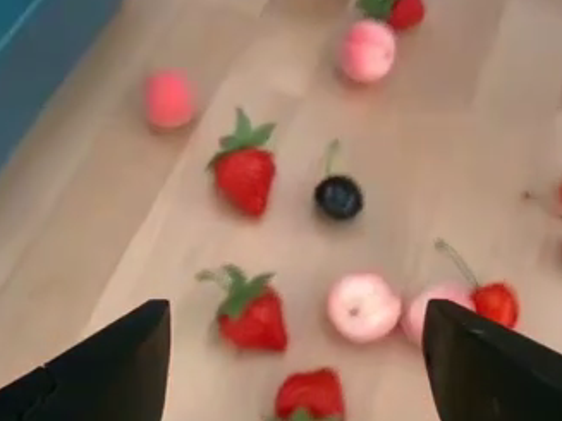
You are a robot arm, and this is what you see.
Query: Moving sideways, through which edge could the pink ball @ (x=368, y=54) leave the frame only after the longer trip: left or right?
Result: Left
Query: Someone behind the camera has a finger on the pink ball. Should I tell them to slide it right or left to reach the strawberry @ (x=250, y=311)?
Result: Left
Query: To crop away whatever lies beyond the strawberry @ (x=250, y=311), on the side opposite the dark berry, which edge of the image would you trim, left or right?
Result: Left
